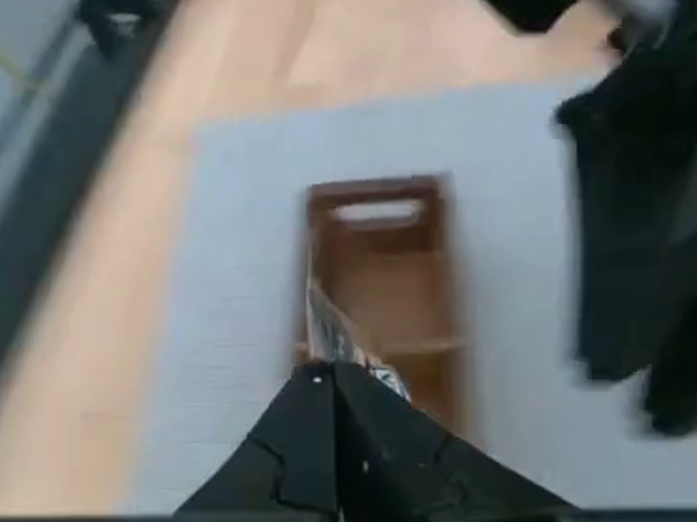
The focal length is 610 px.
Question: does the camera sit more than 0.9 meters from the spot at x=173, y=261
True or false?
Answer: false

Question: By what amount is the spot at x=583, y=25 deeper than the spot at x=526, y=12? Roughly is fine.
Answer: Estimated 0.25 meters.

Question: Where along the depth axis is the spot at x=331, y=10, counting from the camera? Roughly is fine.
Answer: About 0.48 meters.

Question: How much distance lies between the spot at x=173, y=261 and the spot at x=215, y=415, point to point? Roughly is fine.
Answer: Around 0.11 meters.

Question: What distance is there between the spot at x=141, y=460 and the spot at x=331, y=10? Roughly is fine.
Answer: approx 0.36 meters

